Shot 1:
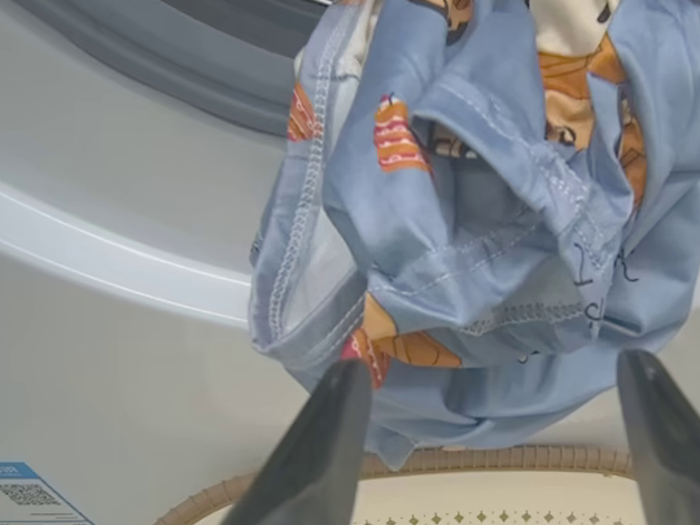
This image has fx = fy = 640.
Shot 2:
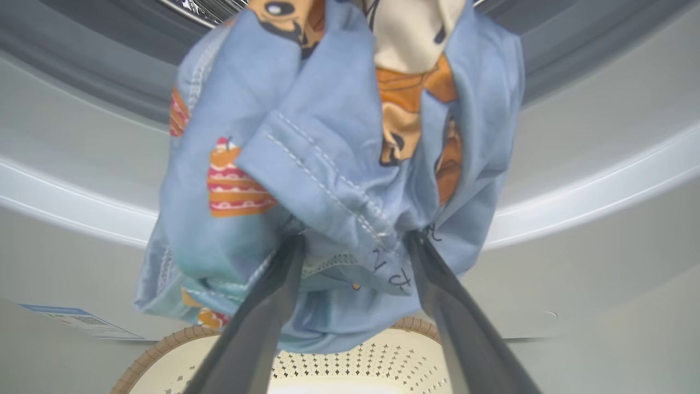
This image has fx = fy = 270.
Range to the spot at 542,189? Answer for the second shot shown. 14.8cm
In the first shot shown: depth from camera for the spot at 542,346 17.0cm
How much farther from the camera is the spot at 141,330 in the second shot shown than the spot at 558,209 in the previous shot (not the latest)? 12.5cm
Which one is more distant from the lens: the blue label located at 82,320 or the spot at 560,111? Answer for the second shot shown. the blue label located at 82,320
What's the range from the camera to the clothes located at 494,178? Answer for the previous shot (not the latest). 15.3cm
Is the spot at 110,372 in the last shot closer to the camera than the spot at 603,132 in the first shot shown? no
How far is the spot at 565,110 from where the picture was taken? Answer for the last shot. 11.9cm
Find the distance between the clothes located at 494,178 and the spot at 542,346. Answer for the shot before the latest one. 5.1cm
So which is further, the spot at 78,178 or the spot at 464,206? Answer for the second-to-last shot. the spot at 78,178
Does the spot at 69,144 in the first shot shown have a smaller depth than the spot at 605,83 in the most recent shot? no
